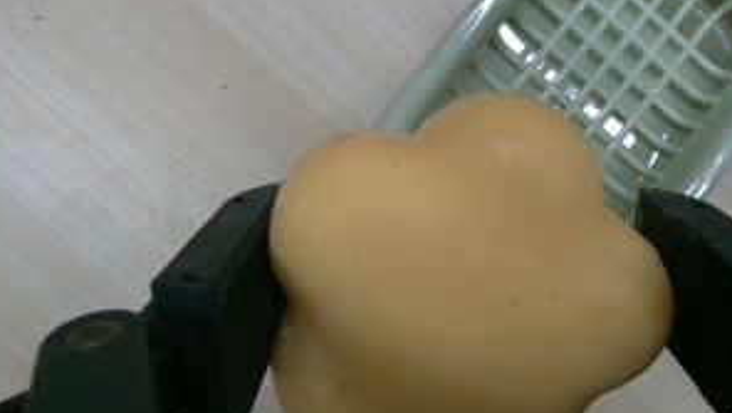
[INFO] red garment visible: N
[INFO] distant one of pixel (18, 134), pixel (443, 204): pixel (18, 134)
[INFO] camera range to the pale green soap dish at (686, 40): 6.2in
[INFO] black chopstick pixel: not in view
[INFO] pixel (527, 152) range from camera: 2.9in
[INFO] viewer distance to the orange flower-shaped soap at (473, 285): 2.9in
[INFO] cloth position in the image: cloth not visible
